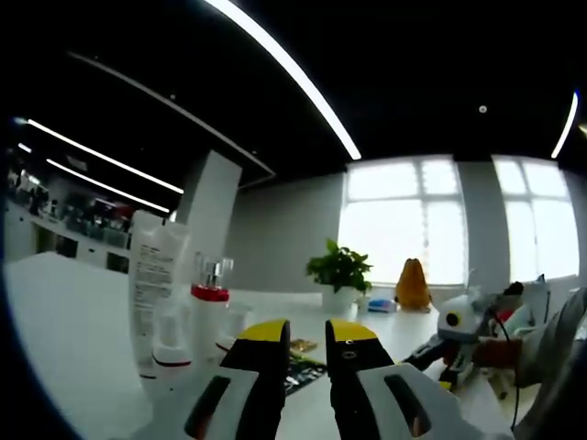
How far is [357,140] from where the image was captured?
2.64 meters

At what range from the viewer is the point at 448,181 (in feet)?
6.65

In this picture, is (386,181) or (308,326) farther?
(386,181)

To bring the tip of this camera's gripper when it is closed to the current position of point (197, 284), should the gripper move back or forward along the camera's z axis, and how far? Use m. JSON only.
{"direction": "forward", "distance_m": 0.054}

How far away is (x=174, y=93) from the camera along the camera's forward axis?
1609mm

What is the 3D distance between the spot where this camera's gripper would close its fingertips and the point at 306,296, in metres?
1.40

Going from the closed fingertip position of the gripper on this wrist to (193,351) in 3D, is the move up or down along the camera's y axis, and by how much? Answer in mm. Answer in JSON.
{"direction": "down", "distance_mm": 65}

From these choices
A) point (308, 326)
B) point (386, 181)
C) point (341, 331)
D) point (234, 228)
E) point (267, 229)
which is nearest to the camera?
point (341, 331)

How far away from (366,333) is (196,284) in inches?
6.75

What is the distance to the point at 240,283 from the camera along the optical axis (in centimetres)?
328.2

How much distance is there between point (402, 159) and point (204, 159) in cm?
306.2

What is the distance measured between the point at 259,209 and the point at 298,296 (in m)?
2.54

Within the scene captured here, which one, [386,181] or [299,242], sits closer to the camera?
[386,181]

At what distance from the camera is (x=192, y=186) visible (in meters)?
2.66

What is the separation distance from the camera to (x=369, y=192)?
265.5 cm

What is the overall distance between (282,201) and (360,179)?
54.09 inches

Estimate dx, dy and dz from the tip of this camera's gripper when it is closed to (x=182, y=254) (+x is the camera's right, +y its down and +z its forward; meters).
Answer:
(-0.110, -0.029, 0.031)

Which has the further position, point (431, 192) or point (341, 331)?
point (431, 192)

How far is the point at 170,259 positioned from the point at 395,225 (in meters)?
2.56

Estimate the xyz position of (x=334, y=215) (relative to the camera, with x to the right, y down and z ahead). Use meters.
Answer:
(0.449, -0.221, 2.787)

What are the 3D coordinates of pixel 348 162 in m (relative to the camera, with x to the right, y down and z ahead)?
(0.717, -1.096, 2.928)

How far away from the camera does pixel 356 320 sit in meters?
0.70

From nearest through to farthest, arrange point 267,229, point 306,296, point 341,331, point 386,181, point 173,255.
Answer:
point 341,331, point 173,255, point 306,296, point 386,181, point 267,229

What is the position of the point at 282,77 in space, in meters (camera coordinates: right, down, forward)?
(-0.239, -1.807, 1.752)

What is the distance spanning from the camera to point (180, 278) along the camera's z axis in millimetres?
152

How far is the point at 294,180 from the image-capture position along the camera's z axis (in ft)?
11.05

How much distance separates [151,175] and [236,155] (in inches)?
90.85
